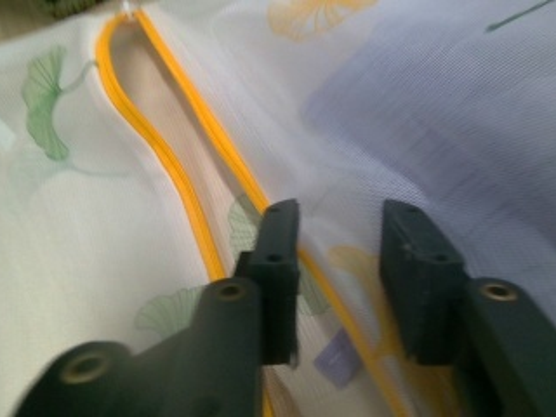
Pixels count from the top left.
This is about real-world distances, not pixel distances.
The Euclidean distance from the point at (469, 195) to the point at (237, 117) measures 8.8 centimetres.
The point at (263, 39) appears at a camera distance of 16.5 centimetres.
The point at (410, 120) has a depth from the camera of 11.9 centimetres.
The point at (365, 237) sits 10.0 centimetres from the camera.
